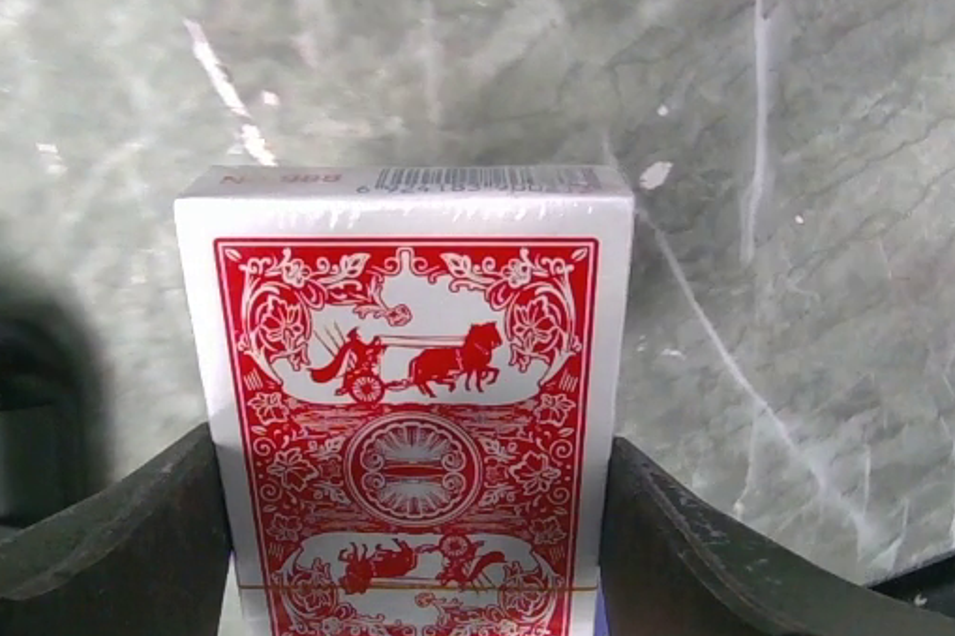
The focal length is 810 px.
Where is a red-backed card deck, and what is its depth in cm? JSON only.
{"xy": [408, 291], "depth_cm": 11.6}
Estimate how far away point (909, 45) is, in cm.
19.0
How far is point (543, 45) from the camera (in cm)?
19.3
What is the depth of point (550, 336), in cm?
11.9
